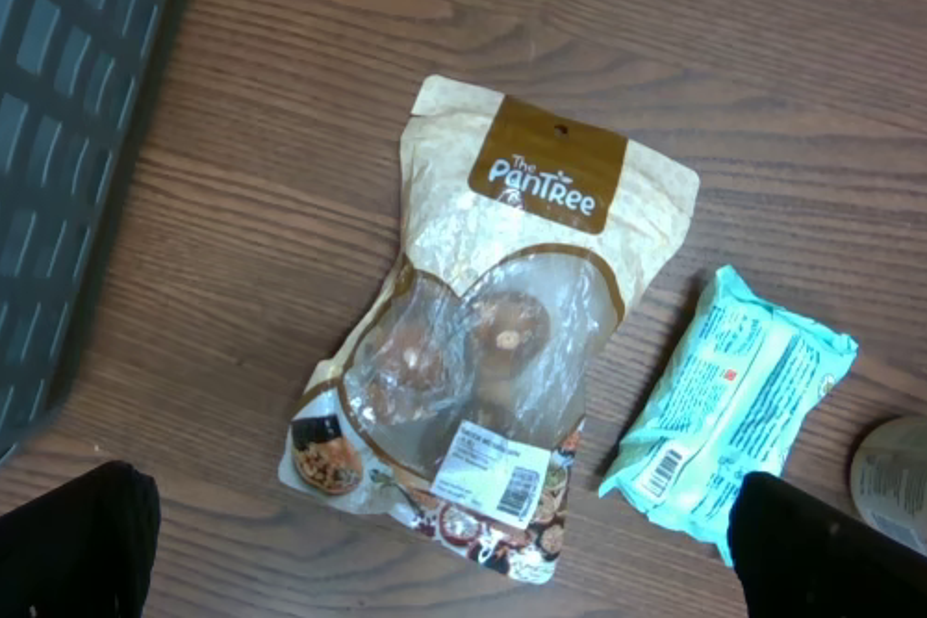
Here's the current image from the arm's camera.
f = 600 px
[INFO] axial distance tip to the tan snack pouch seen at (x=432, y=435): 153 millimetres
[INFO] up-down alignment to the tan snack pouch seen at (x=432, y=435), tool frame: down 116 millimetres
